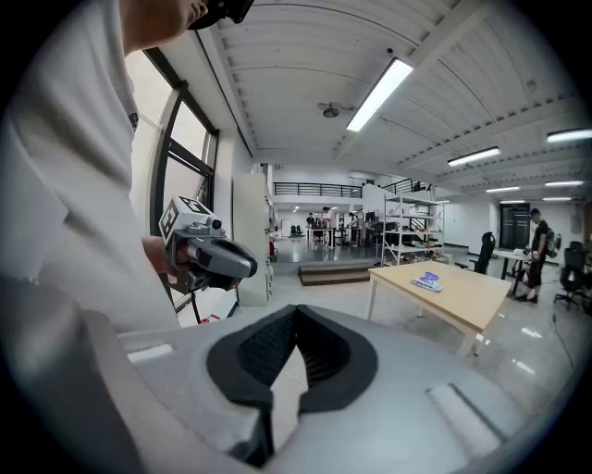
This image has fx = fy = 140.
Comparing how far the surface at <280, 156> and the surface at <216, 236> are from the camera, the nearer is the surface at <216, 236>.
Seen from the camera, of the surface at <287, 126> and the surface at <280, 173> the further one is the surface at <280, 173>.
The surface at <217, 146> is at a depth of 1.71 metres.
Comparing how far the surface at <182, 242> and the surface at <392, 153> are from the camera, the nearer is the surface at <182, 242>.
